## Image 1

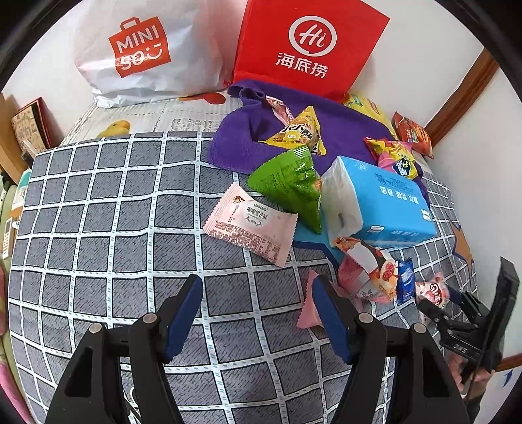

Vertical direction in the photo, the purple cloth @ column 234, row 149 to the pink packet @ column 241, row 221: down.
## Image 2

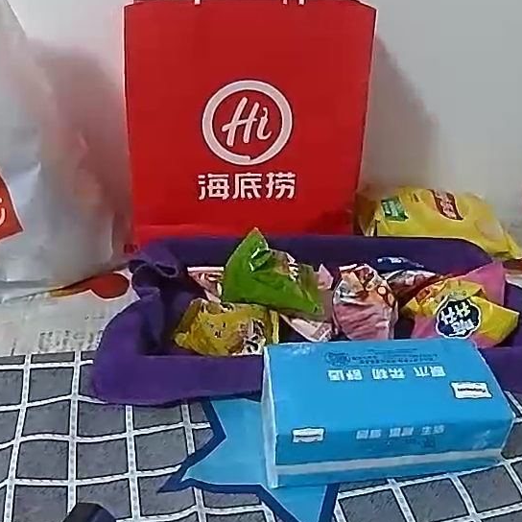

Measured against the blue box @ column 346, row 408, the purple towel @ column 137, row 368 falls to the left in the image.
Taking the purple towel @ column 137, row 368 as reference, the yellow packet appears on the right side in the photo.
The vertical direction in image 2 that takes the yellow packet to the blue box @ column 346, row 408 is down.
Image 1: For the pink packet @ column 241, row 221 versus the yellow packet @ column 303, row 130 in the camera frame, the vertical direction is down.
